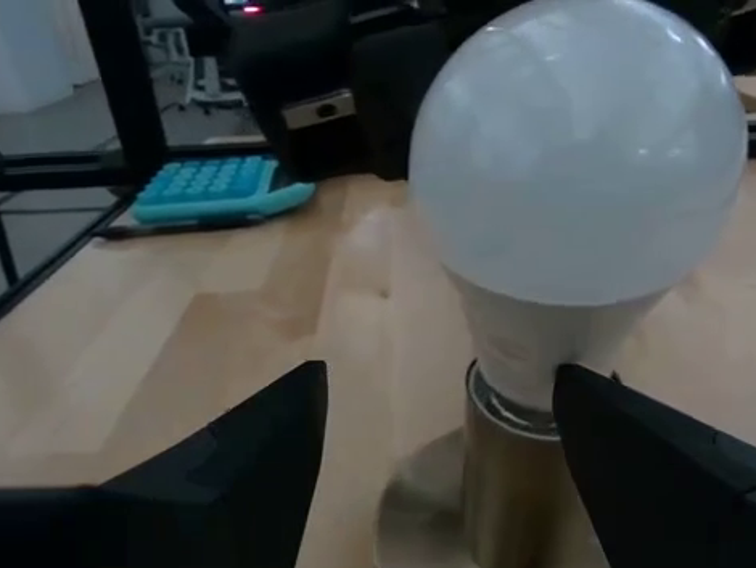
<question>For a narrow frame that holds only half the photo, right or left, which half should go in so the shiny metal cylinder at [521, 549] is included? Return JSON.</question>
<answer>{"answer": "right"}</answer>
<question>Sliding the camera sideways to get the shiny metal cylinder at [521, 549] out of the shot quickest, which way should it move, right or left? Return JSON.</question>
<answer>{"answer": "left"}</answer>
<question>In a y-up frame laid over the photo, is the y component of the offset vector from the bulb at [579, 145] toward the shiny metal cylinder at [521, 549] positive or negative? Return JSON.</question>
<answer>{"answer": "negative"}</answer>
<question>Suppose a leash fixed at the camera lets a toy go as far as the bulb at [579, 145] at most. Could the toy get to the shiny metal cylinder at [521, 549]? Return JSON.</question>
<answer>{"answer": "no"}</answer>
